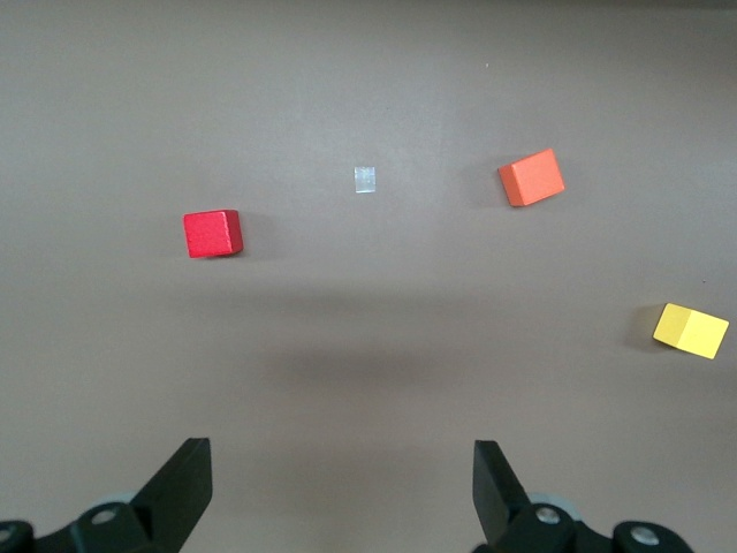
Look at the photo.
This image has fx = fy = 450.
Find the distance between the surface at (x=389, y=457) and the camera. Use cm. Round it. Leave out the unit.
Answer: 59
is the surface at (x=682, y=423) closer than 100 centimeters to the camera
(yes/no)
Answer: yes
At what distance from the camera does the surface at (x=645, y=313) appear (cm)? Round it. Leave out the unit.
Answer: 57
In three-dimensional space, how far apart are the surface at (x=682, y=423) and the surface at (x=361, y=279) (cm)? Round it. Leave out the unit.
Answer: 48
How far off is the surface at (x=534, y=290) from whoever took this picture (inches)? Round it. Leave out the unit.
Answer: 22
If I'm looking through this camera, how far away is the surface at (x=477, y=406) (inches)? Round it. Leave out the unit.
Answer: 23
